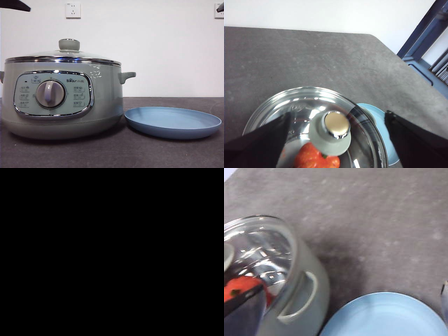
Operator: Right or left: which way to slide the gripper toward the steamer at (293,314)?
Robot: left
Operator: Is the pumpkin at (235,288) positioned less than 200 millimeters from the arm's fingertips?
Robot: no
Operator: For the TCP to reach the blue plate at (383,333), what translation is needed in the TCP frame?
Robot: 46 millimeters right, then 201 millimeters down, then 201 millimeters forward
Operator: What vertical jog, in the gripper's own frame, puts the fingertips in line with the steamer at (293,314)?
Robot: 129 millimeters down
